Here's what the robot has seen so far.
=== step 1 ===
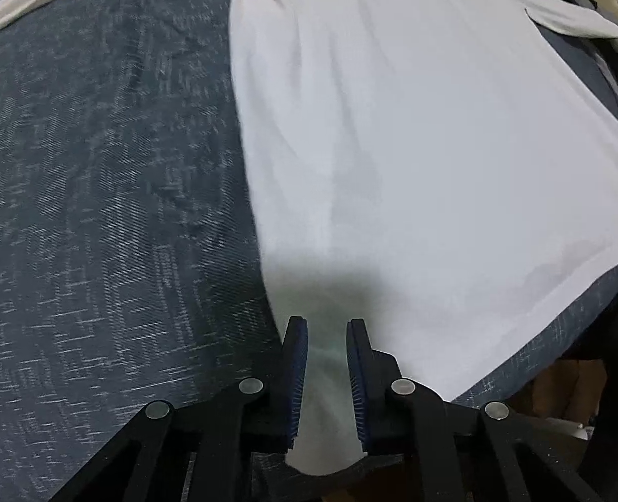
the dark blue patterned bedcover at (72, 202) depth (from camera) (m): 0.138
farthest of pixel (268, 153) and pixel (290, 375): pixel (268, 153)
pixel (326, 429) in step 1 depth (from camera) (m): 0.144
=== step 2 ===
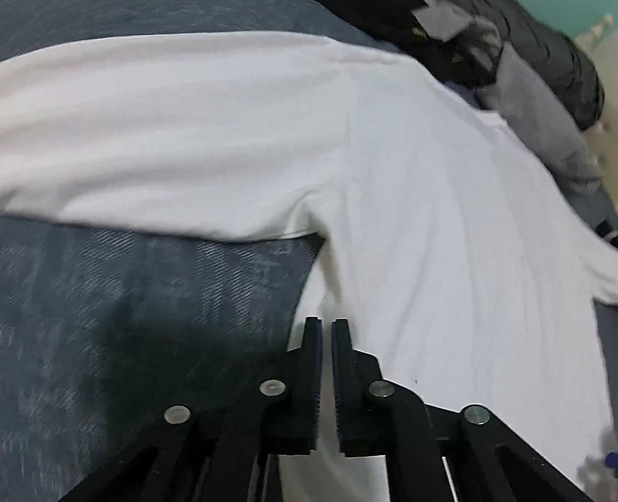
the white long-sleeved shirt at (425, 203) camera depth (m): 0.213
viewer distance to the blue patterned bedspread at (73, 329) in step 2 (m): 0.097
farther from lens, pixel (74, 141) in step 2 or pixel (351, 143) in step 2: pixel (351, 143) in step 2
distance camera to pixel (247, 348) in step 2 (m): 0.126
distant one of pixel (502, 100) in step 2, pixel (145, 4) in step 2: pixel (502, 100) in step 2
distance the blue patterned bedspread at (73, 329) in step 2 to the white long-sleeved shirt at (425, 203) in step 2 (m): 0.224
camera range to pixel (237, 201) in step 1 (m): 0.160
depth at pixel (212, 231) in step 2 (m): 0.138
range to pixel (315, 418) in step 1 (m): 0.144
